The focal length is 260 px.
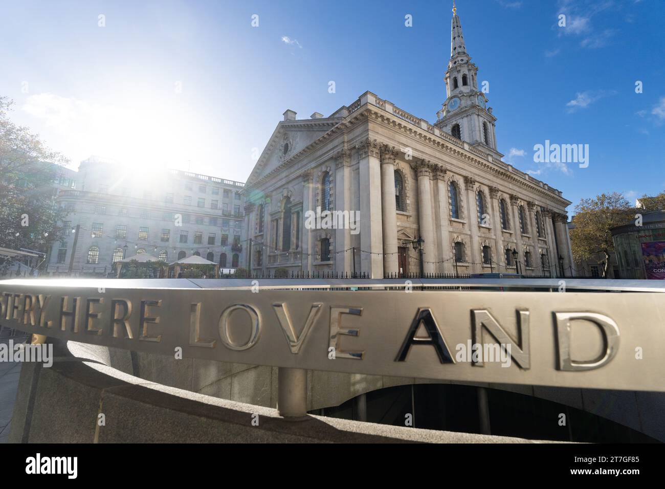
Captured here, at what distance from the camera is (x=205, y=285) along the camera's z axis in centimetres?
357

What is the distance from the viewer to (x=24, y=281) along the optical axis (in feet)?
11.2

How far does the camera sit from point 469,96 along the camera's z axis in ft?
115

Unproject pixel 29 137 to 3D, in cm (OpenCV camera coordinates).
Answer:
(-2069, -733, 1791)

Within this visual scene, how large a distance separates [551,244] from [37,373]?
44782 millimetres

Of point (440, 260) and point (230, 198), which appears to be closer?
point (440, 260)

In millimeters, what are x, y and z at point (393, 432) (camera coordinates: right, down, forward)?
(361, 1114, 1547)

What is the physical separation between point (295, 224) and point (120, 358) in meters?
19.9

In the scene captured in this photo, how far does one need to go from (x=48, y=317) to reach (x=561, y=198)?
5001cm

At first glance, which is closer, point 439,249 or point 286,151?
point 439,249

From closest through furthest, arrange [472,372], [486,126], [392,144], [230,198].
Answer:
[472,372] < [392,144] < [486,126] < [230,198]

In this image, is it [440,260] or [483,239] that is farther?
[483,239]

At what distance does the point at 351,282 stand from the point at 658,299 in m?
3.36

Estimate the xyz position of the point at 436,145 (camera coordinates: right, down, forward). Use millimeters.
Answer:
(8412, -8040, 21156)

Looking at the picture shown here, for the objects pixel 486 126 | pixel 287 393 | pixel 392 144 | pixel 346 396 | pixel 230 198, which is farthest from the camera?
pixel 230 198

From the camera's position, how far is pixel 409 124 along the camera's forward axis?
19016mm

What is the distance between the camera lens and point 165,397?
1.87 metres

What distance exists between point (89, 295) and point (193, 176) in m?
54.0

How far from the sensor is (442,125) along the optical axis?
3806cm

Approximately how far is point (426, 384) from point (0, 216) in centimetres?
2722

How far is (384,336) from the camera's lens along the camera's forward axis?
1.29 meters

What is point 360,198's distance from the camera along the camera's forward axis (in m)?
17.6

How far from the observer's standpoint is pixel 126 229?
41188mm
